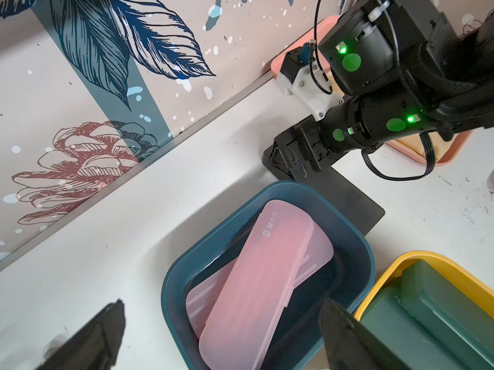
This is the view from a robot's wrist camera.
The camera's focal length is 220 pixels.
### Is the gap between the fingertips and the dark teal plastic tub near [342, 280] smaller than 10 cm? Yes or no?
No

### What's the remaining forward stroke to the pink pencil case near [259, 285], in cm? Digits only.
13.3

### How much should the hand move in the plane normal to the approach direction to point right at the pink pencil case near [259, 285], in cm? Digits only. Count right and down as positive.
(+4.7, +14.2)

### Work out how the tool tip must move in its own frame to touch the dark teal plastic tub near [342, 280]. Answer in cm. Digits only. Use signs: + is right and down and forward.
(+16.6, +15.3, +15.1)

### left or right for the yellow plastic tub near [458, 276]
right

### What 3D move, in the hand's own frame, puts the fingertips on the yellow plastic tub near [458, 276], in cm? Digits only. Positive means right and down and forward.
(+26.9, +10.7, +11.4)

